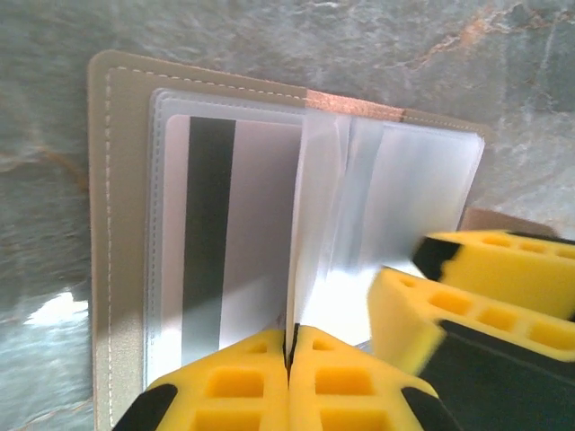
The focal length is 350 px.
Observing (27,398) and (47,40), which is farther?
(27,398)

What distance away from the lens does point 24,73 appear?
0.073 meters

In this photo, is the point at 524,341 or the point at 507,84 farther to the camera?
the point at 507,84

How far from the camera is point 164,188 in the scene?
9.3 centimetres

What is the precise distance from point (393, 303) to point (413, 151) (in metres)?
0.064

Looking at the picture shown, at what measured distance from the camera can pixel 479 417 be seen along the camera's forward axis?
0.083 meters

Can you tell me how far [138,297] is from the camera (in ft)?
0.325

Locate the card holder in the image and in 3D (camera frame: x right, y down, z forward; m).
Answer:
(116, 189), at (-0.042, -0.007, 0.088)

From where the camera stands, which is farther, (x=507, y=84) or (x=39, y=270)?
(x=507, y=84)

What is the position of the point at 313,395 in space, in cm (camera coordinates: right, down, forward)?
(0.5, 3.1, 6.1)

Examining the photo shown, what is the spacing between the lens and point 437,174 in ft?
0.508

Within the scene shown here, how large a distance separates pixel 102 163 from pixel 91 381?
66 millimetres

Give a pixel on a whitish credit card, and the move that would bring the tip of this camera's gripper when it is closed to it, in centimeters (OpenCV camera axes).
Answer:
(261, 225), offset (-0.8, -3.2, 1.7)

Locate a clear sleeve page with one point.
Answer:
[319,225]

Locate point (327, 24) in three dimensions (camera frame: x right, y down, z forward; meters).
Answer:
(0.013, -0.057, 0.105)

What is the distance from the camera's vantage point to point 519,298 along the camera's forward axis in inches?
5.06

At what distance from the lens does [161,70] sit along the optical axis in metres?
0.085

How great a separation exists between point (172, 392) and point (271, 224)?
0.061m

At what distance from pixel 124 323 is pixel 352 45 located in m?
0.109

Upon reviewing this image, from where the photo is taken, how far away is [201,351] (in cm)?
11.5
